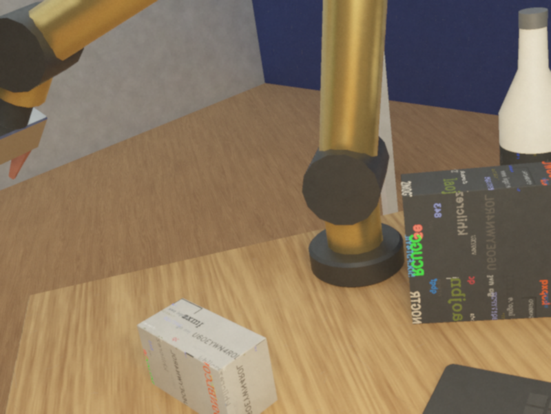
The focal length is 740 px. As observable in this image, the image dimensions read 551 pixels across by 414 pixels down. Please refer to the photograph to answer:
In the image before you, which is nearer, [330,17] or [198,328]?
[198,328]

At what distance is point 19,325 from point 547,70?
6.772 ft

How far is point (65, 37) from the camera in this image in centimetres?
89.1

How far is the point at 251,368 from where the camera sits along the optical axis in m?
0.71

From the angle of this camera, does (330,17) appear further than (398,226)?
No

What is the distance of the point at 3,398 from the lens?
2100 millimetres

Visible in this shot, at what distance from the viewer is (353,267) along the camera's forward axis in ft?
2.96

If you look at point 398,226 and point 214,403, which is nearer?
point 214,403

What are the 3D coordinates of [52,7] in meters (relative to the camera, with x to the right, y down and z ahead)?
(-0.265, -0.236, 0.882)

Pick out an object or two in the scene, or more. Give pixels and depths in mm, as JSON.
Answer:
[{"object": "box", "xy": [207, 361], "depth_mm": 695}]

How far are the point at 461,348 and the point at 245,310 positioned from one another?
266 millimetres

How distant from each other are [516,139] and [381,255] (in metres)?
0.21

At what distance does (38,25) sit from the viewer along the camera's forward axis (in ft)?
2.92

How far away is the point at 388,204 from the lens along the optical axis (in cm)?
261.8

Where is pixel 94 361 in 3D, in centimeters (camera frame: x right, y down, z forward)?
(-20.9, 17.9, 85.7)

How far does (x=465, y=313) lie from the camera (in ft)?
2.68

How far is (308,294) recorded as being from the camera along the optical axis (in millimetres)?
920

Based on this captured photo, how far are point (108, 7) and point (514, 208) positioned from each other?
1.659 feet
